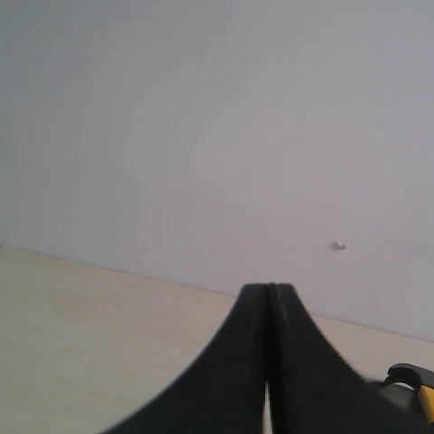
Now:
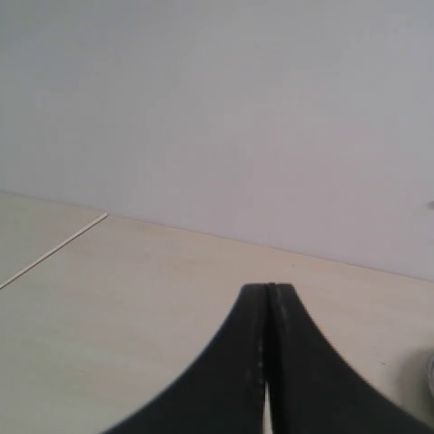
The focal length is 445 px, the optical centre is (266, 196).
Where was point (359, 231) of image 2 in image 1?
[266, 269]
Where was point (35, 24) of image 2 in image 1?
out of view
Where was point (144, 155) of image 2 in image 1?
[47, 185]
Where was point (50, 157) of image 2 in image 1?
out of view
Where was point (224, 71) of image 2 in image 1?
[139, 106]
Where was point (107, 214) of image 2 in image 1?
out of view
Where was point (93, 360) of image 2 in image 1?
out of view
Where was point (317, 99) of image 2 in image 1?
[230, 140]
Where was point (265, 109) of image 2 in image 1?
[179, 146]
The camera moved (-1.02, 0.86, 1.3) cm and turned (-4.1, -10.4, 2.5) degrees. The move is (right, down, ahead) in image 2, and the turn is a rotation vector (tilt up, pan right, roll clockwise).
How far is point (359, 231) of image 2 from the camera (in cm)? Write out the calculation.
Match in image 1: (266, 269)
Lens distortion: small
Without the rotation = (266, 269) rotated by (4.1, 10.4, -2.5) degrees = (350, 236)
Parallax in x = 350 − 359 = -9 px, too small to triangulate
Estimated depth ≈ 68.3 cm
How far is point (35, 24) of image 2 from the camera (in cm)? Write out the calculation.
Match in image 1: out of view, so can't triangulate
Estimated depth ≈ 64.1 cm
